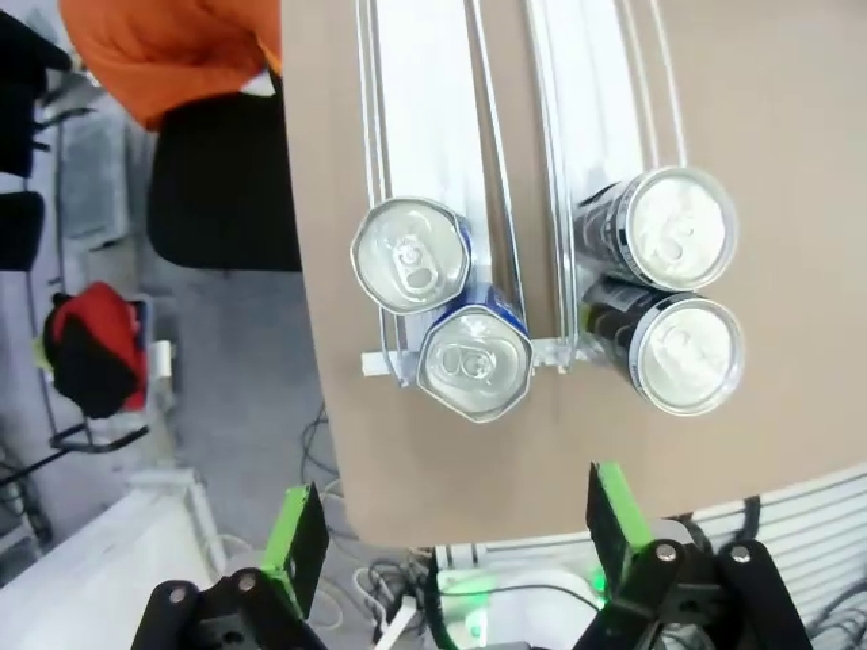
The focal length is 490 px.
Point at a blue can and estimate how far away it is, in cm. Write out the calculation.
Position in the image: (474, 358)
Opposite edges: (428, 331), (526, 392)
Apparent size = sqrt((526 - 428)^2 + (392 - 331)^2) = 115 px
Real size: about 5.2 cm
Depth = focal length * real size / apparent size = 490 * 5.2 / 115 = 22.2 cm
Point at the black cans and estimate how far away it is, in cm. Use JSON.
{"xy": [684, 352], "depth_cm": 20.1}
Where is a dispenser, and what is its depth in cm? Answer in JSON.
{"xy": [434, 122], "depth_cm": 32.3}
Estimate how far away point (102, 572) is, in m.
0.97
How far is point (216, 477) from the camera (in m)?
1.44
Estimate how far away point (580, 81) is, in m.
0.31
